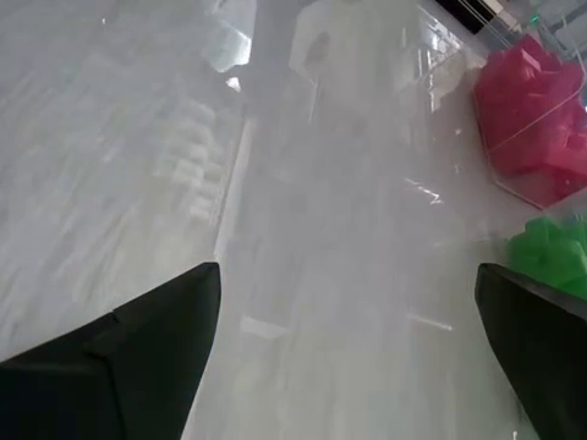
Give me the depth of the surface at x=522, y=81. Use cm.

39.9 cm

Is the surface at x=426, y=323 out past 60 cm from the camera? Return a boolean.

False

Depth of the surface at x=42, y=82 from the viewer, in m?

0.197 m

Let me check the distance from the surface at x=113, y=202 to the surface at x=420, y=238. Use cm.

22.1 cm

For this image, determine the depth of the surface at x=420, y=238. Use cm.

31.0 cm

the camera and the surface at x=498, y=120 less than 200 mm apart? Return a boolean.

False

